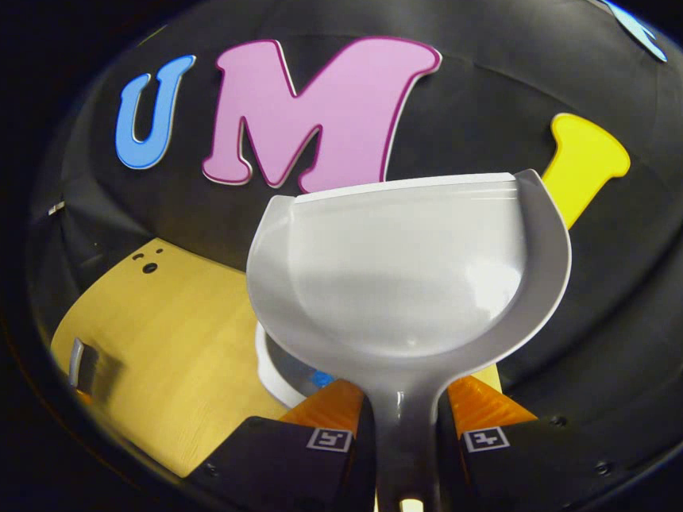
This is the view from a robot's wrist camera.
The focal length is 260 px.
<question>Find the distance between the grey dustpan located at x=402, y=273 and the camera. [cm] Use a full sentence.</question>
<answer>From the lens, the grey dustpan located at x=402, y=273 is about 16 cm away.</answer>
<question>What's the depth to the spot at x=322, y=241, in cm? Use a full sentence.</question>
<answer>The spot at x=322, y=241 lies at roughly 19 cm from the camera.</answer>
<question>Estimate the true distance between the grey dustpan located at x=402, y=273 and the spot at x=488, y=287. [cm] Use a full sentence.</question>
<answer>A straight line from the grey dustpan located at x=402, y=273 to the spot at x=488, y=287 would be 6 cm long.</answer>
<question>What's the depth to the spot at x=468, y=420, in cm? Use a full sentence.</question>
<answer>From the look of it, the spot at x=468, y=420 is 7 cm from the camera.</answer>
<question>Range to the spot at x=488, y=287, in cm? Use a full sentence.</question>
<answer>The camera sees the spot at x=488, y=287 at a depth of 14 cm.</answer>
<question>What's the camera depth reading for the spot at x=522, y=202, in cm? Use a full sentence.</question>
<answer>Measured from the camera, the spot at x=522, y=202 is 15 cm away.</answer>
